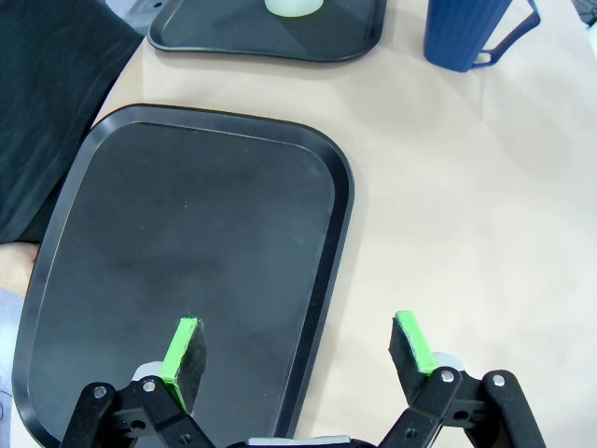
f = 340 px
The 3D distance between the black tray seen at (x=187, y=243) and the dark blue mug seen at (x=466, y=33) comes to 30 centimetres.
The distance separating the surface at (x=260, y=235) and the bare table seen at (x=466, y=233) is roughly 16 centimetres.
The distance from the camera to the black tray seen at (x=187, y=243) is 25 centimetres.
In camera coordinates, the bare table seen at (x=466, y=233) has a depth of 25 centimetres.
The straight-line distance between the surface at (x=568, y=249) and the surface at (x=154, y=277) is 36 centimetres.
